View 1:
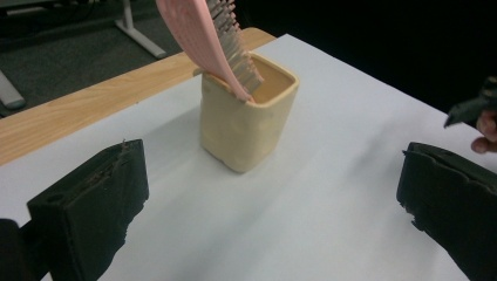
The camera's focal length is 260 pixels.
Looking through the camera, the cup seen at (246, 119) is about 241 mm away.
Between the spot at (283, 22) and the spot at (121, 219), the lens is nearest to the spot at (121, 219).
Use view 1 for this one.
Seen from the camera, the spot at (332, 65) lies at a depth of 532 mm.
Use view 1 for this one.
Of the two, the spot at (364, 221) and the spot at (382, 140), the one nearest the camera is the spot at (364, 221).
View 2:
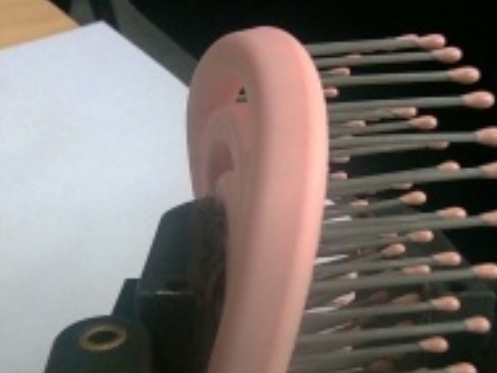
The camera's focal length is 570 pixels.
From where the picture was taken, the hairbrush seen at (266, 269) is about 59 mm away.
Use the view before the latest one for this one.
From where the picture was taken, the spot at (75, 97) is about 374 mm away.
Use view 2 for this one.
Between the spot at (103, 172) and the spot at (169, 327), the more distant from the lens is the spot at (103, 172).
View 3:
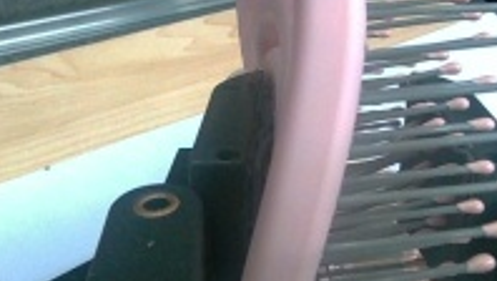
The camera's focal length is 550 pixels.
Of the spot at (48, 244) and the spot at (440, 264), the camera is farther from the spot at (48, 244).
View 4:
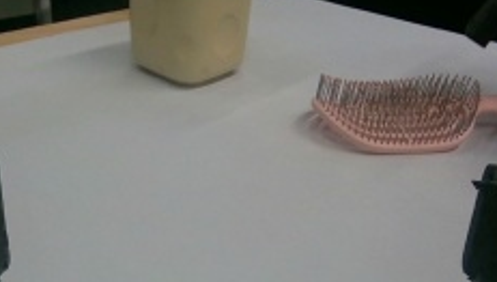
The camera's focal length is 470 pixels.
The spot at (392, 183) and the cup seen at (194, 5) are 189 mm apart.
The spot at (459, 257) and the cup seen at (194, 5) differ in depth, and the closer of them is the spot at (459, 257).
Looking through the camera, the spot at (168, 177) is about 274 mm away.
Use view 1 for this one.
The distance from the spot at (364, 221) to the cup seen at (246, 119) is 186 mm.
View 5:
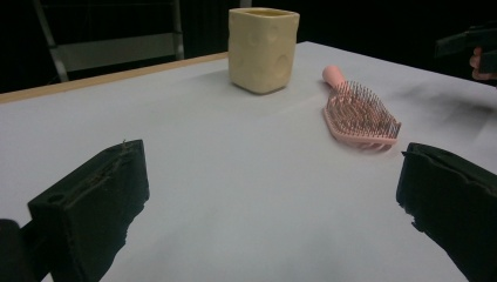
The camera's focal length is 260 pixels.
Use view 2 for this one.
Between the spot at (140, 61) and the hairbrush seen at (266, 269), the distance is 478 mm.
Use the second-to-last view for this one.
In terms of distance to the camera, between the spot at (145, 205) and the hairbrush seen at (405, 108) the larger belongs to the hairbrush seen at (405, 108).
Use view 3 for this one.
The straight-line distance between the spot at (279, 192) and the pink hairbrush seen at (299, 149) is 5 mm.
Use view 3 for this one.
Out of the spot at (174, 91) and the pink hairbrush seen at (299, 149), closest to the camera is the pink hairbrush seen at (299, 149).
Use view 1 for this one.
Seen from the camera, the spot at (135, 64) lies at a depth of 1450 mm.
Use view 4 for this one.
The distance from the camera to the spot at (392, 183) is 300 mm.
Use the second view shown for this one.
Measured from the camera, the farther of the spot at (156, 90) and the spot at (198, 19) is the spot at (198, 19).
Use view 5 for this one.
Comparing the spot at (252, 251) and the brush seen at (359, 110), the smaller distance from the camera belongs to the spot at (252, 251).
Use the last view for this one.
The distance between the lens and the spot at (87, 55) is 1506 mm.
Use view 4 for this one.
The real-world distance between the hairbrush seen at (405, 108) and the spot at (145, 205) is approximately 208 mm.
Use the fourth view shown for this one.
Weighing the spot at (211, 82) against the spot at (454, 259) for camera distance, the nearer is the spot at (454, 259).
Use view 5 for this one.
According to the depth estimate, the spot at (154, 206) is 199 mm from the camera.
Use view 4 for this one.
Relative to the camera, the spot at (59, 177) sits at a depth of 259 mm.
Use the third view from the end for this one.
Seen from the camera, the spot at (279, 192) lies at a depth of 63 mm.
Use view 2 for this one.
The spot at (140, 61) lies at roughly 512 mm from the camera.
